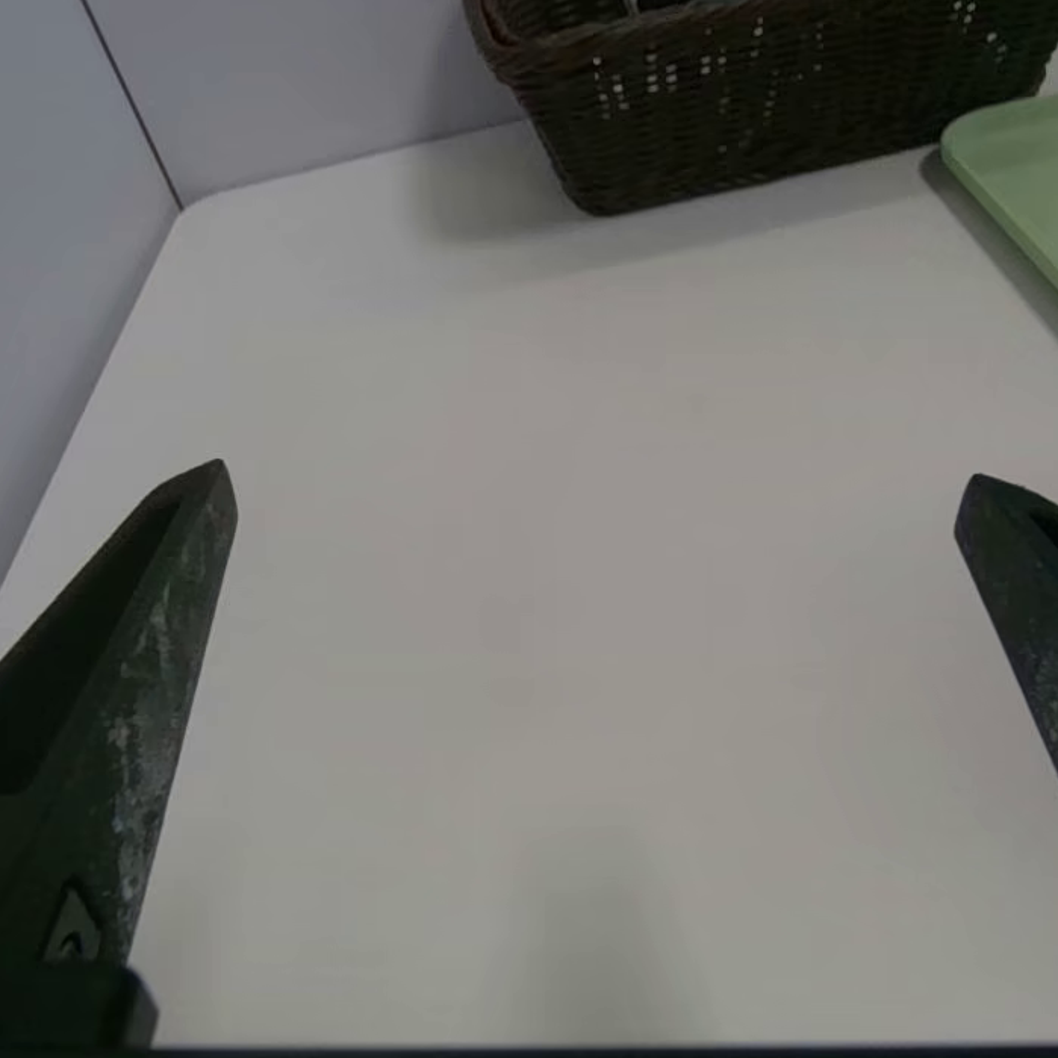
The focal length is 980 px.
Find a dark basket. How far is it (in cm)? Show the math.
Pixel: (733, 91)
Opposite edges: (516, 95), (1028, 95)
Apparent size = 1028 - 516 = 512 px
True size ≈ 24.8 cm
Depth = focal length * true size / apparent size = 980 * 24.8 / 512 = 47.5 cm
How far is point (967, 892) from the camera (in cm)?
22.1
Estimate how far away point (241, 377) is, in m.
0.464
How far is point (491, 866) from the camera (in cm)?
25.2
